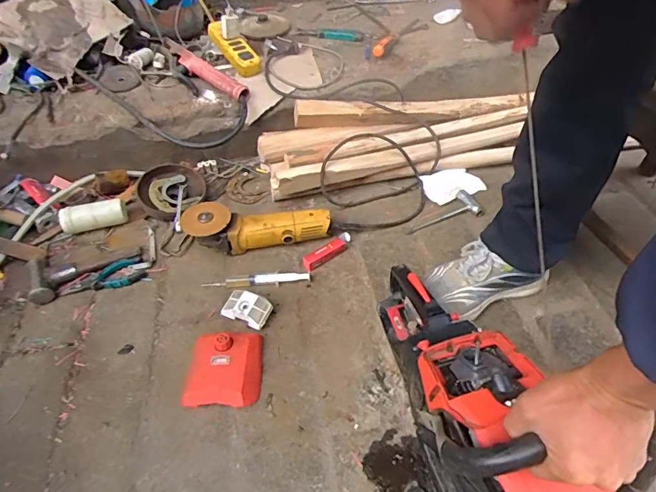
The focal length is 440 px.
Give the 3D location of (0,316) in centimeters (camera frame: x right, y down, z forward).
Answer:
(-62.6, 13.4, 84.1)

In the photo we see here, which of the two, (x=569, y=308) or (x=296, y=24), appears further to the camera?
(x=296, y=24)

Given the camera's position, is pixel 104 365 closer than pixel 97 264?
Yes

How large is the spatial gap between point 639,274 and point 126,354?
0.730m

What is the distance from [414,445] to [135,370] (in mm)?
456

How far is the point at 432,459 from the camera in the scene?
53.7cm

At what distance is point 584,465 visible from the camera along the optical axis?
349 mm

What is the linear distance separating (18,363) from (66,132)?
54.2cm

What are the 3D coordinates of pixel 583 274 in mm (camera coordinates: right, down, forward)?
(473, 53, 814)

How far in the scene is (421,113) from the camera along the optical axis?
1.055m

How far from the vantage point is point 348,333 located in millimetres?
754

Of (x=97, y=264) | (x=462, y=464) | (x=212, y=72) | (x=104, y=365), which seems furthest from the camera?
(x=212, y=72)

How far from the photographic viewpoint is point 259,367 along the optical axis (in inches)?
27.35

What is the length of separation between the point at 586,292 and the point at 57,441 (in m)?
0.904

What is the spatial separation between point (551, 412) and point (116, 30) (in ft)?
4.142

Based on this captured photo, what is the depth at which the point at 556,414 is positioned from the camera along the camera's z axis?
0.367m

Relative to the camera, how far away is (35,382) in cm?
72.8

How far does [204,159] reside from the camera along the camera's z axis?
3.547ft

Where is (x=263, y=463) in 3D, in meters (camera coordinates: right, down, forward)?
(-0.089, 0.301, 0.608)

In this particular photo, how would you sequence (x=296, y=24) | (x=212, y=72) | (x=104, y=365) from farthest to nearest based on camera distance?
1. (x=296, y=24)
2. (x=212, y=72)
3. (x=104, y=365)

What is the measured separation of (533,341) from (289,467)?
1.432 ft

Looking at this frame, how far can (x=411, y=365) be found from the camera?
2.018ft

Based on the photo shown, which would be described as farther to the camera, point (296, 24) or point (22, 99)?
point (296, 24)
